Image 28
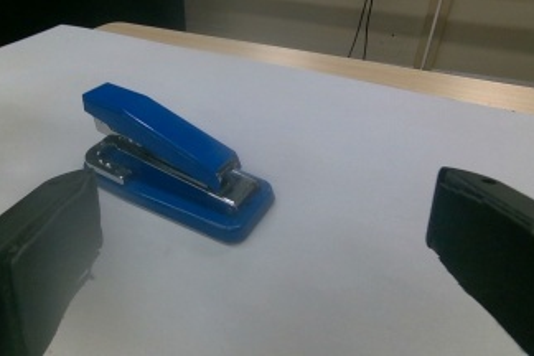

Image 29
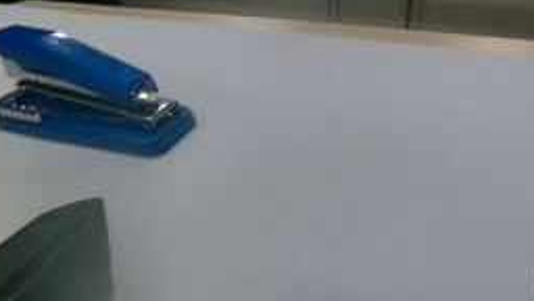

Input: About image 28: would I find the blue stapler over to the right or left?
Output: left
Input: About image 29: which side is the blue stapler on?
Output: left
